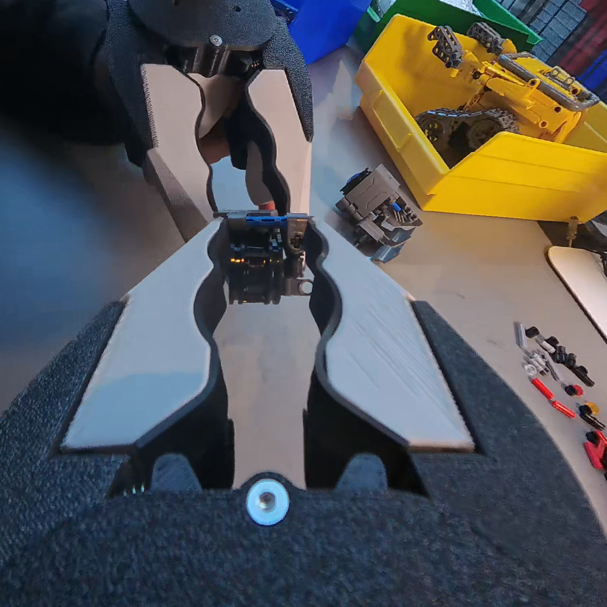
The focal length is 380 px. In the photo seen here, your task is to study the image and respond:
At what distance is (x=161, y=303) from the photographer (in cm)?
9.0

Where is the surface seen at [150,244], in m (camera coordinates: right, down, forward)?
(-0.103, -0.040, 0.237)

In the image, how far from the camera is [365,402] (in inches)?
2.89

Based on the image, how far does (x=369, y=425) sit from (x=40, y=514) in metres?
0.052

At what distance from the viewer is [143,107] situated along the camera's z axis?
146 millimetres

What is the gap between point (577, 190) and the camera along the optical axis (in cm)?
41.2

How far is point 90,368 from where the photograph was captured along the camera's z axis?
0.243ft

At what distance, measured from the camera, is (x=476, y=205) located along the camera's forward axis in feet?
1.292

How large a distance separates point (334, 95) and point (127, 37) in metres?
0.357

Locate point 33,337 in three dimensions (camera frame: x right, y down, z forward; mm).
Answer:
(-139, 16, 183)

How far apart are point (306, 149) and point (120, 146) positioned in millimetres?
181

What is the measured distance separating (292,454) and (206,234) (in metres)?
0.137

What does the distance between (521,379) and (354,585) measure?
0.302m

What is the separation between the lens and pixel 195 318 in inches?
3.44

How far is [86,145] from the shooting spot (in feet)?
0.846

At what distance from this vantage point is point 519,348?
32.6cm

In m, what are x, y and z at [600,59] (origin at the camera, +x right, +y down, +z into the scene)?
(3.059, -2.573, 3.921)

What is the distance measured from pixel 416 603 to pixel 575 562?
0.024 m
